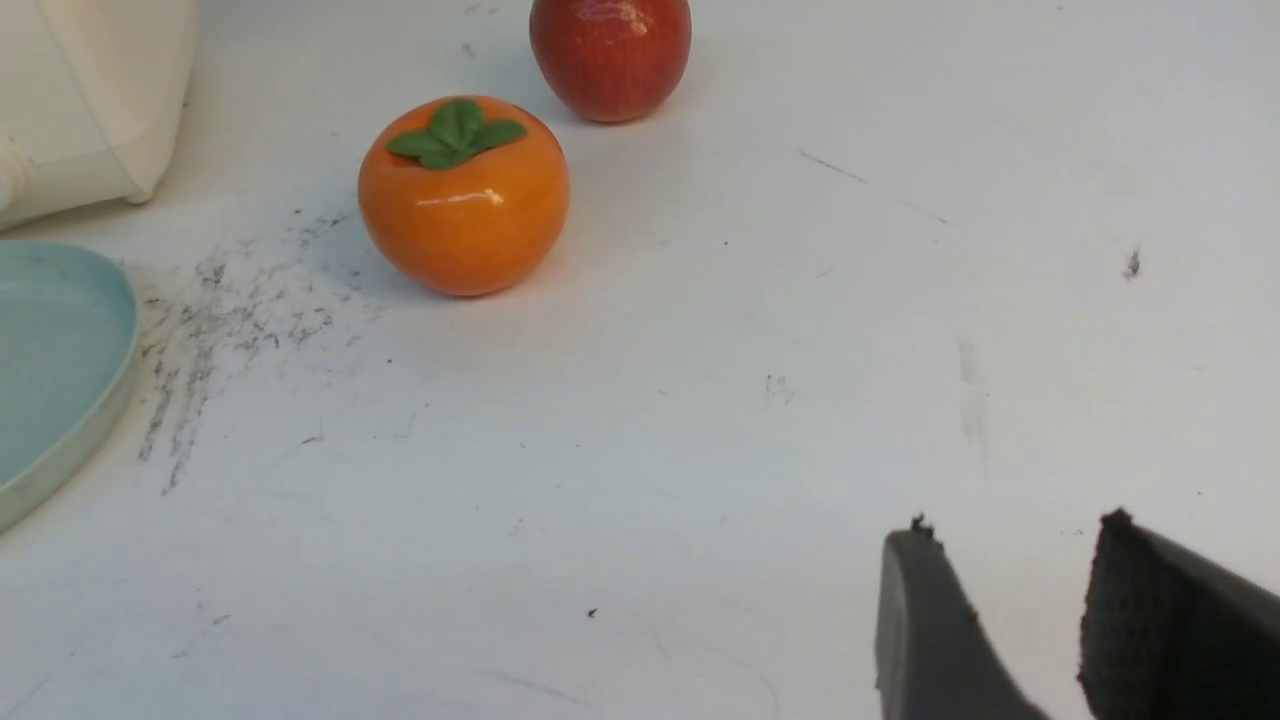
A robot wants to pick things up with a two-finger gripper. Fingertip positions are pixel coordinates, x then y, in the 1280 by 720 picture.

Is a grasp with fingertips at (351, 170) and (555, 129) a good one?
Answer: No

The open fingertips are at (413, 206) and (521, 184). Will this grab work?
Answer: No

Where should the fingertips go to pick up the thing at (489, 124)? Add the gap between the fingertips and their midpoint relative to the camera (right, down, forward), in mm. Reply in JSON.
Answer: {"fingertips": [[356, 232], [579, 185]], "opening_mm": 90, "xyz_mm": [-76, -68, 364]}

